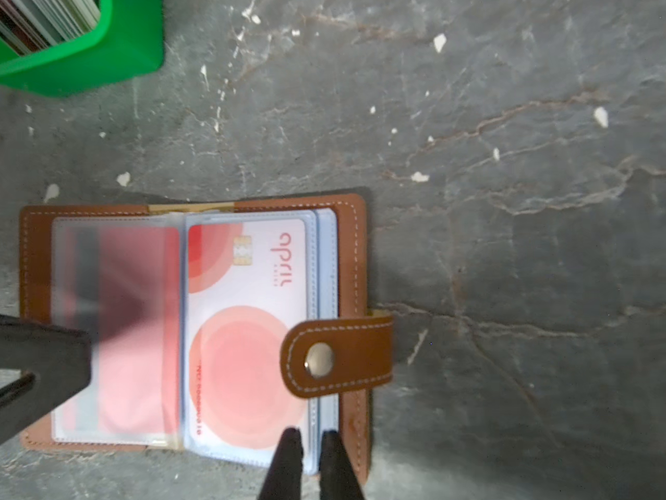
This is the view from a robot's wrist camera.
In the camera image, does the red-backed card located at (135, 365) fail to be on the gripper's right?
[a] no
[b] yes
b
Would the test x > width / 2 evaluate to true for the green tray located at (124, 40)?
[a] yes
[b] no
b
